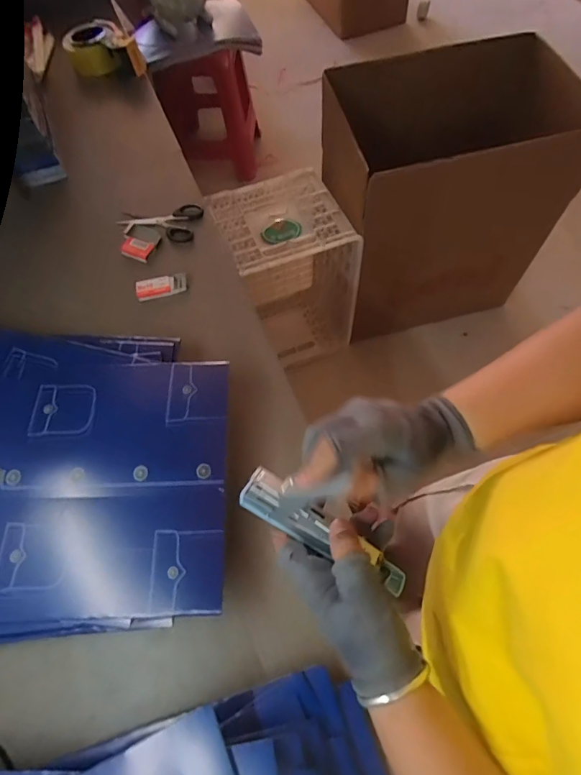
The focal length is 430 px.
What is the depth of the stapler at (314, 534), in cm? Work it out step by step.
Edge pixels: (249, 478), (406, 579)
True size across the view ≈ 16.0 cm
Apparent size = √((406 - 249)² + (579 - 478)²) = 187 px
Depth = focal length × true size / apparent size = 430 × 16.0 / 187 = 36.8 cm
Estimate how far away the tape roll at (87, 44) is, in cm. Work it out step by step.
Edge pixels: (94, 19), (93, 77)
True size across the view ≈ 12.2 cm
Apparent size = √((94 - 93)² + (77 - 19)²) = 58 px
Depth = focal length × true size / apparent size = 430 × 12.2 / 58 = 90.4 cm
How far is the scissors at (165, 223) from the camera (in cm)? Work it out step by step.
Edge pixels: (123, 231), (204, 214)
True size across the view ≈ 14.4 cm
Apparent size = √((204 - 123)² + (231 - 214)²) = 83 px
Depth = focal length × true size / apparent size = 430 × 14.4 / 83 = 74.6 cm
